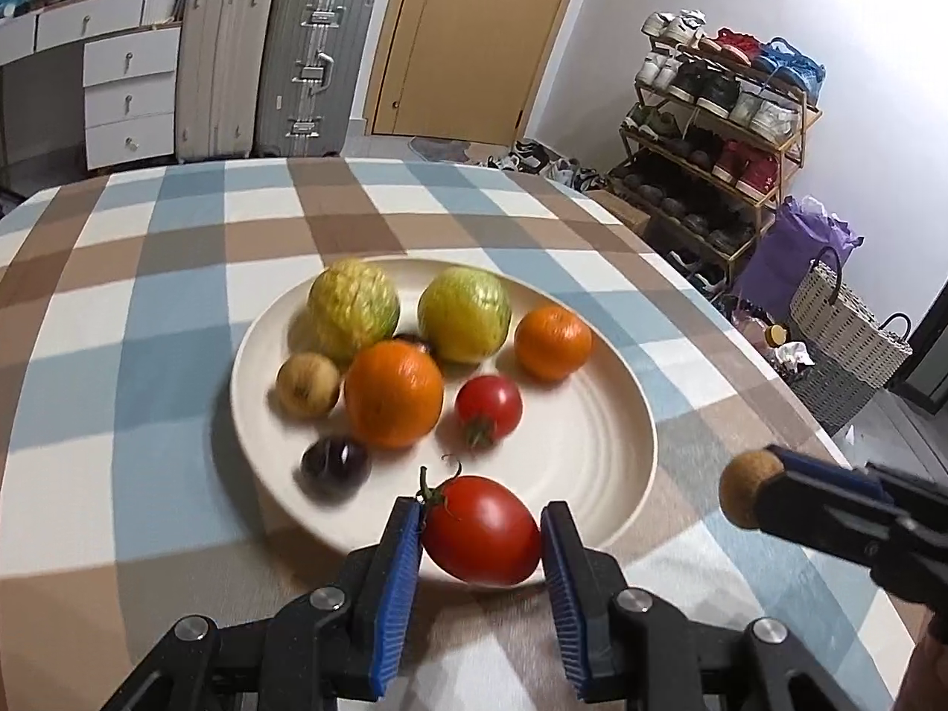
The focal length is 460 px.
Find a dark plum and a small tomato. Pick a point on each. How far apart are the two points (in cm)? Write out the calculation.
Dark plum: pixel (336, 461), depth ≈ 15.7 cm
Small tomato: pixel (488, 407), depth ≈ 19.3 cm
Offset in the image plane ≈ 5.8 cm
Depth offset = 19.3 − 15.7 = 3.6 cm
Straight-line distance = √(offset in the image plane² + depth offset²) = √(5.8² + 3.6²) = 6.8 cm
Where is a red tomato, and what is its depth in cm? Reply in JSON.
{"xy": [481, 539], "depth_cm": 11.0}
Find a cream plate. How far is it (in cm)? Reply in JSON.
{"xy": [590, 463], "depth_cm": 21.8}
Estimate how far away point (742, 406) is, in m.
0.305
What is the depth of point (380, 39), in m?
1.575
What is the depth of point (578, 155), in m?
2.107
